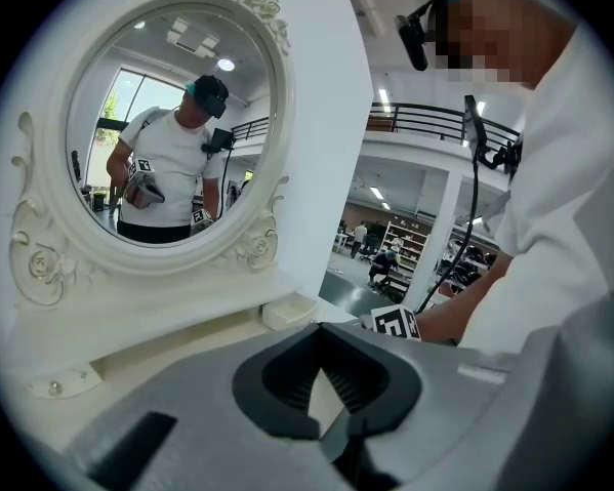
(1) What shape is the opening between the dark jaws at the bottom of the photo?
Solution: The opening is roughly a pointed diamond shape.
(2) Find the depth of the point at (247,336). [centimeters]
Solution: 34.8 cm.
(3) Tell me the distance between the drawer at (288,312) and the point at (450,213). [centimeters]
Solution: 288.7 cm.
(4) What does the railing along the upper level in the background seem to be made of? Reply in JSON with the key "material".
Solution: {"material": "metal"}
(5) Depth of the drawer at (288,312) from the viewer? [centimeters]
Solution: 39.9 cm.
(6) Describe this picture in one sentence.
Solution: A gripper is held in front of a white vanity with an ornate mirror, which reflects a person in a white T-shirt and a headset, with a large indoor workspace behind.
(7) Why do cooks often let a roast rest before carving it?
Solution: To help it keep its juices
